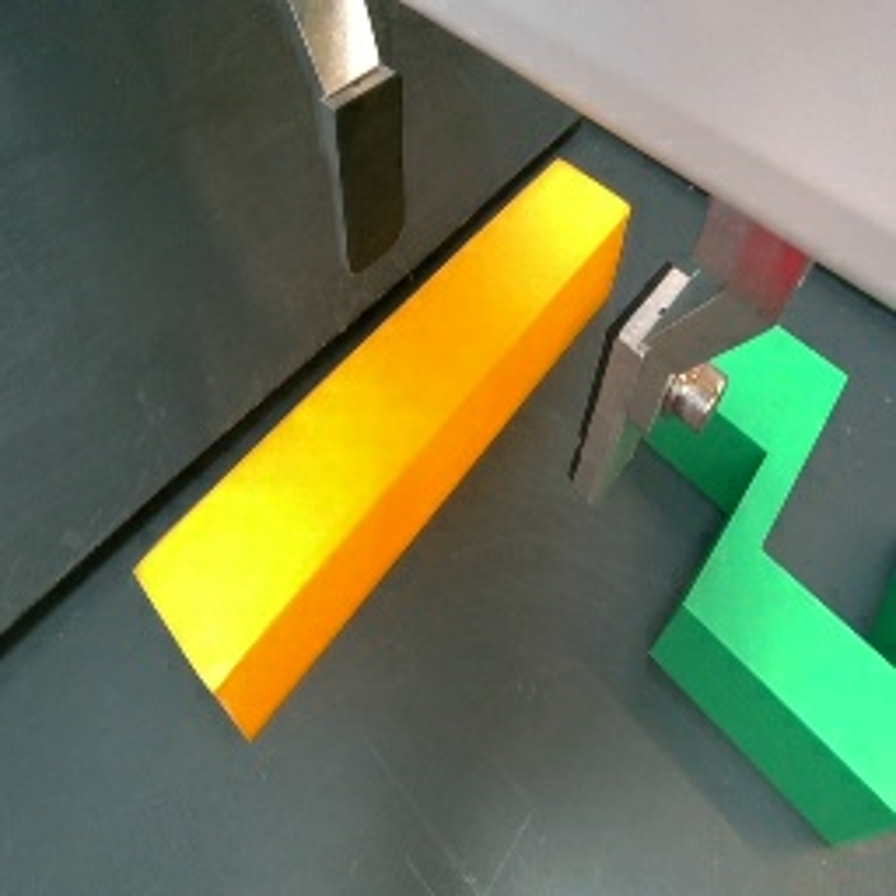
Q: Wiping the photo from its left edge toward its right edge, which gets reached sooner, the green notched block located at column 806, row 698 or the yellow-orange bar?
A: The yellow-orange bar
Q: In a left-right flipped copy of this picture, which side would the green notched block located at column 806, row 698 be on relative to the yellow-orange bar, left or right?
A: Left
